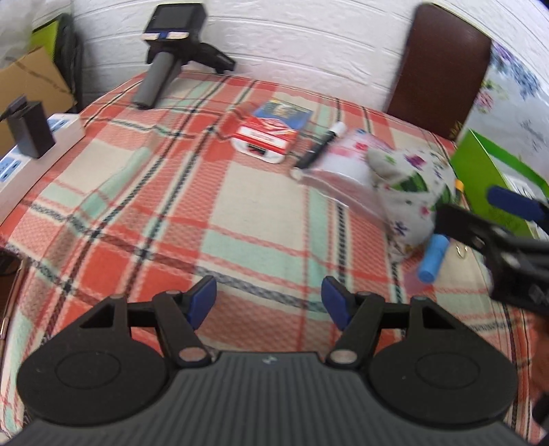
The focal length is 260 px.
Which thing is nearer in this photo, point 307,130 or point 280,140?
point 280,140

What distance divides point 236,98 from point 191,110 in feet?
0.240

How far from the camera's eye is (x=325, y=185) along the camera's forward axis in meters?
0.226

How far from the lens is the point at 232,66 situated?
37.2 centimetres

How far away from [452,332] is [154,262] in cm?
17.3

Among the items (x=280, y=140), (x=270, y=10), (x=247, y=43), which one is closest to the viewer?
(x=280, y=140)

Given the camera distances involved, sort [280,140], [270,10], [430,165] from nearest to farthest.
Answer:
[430,165], [280,140], [270,10]

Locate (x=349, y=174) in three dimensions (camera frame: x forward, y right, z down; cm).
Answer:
(21.3, 7.1, -4.1)

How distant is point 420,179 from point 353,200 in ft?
0.210

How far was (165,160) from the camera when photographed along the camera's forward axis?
0.769ft

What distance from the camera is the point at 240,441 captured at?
0.035 m

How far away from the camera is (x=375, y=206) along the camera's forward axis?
209 mm

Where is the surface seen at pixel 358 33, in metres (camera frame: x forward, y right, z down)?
(0.331, 0.155, -0.322)

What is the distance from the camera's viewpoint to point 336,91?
0.424 meters

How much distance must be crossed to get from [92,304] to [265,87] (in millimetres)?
383

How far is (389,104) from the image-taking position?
40.4 cm

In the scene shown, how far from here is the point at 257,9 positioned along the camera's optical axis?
0.329 meters

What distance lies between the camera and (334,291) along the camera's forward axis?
118 mm

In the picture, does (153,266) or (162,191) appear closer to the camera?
(153,266)

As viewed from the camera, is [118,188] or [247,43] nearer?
[118,188]

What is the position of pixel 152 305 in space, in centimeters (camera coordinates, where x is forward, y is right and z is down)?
(8.6, -4.3, 3.2)

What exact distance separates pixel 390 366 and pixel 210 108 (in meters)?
0.332

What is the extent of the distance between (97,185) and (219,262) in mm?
146
